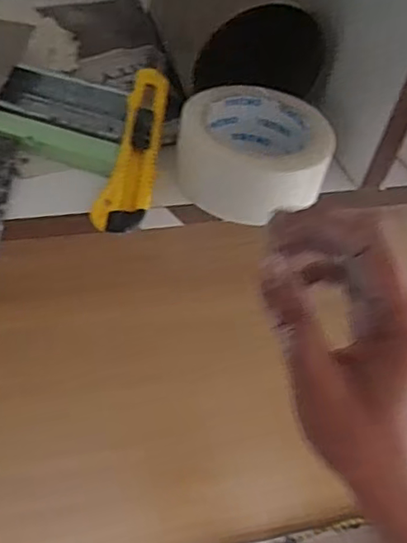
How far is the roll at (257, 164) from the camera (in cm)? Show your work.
Edges: (176, 151), (335, 151)
True size across the line of sight ≈ 11.6 cm
Apparent size = 335 - 176 = 159 px
Focal length ≈ 600 px
Depth = focal length · true size / apparent size = 600 · 11.6 / 159 = 43.8 cm
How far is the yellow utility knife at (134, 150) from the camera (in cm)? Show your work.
Edges: (162, 73), (109, 233)
True size across the line of sight ≈ 12.3 cm
Apparent size = √((162 - 109)² + (233 - 73)²) = 169 px
Depth = focal length · true size / apparent size = 600 · 12.3 / 169 = 43.7 cm
